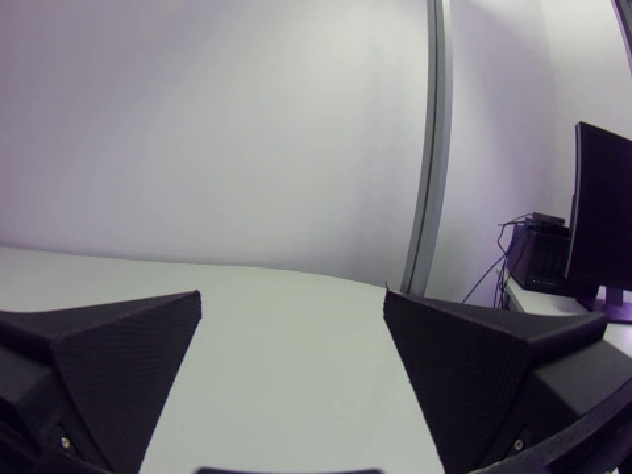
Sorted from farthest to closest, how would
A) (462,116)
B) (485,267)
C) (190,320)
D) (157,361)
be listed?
(485,267) > (462,116) > (190,320) > (157,361)

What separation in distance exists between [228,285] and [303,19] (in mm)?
733

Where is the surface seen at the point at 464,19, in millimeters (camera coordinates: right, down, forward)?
(576, -801, 802)

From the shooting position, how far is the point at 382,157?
34.11 inches

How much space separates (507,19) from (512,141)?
59.4 cm

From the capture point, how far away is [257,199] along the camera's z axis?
0.762 m

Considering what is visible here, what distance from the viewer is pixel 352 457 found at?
234 millimetres

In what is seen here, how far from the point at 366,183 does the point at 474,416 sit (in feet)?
2.765

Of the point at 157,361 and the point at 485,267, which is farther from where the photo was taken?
the point at 485,267

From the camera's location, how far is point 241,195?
0.745m

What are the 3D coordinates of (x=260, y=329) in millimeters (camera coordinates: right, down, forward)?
(-89, 152, 468)

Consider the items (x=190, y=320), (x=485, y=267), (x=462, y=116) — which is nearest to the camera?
(x=190, y=320)

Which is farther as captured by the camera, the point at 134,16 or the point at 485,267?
the point at 485,267

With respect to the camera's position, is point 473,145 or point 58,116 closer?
point 58,116

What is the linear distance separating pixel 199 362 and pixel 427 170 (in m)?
0.619

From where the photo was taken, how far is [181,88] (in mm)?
619

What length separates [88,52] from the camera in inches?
19.24

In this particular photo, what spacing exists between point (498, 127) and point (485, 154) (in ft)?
0.475

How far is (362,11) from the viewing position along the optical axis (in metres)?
0.729

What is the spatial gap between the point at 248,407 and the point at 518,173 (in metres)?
1.271

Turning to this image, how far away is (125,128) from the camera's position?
0.591 metres

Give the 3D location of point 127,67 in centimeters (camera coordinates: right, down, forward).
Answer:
(-46.5, -41.8, 54.8)

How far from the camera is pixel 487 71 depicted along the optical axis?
883 millimetres
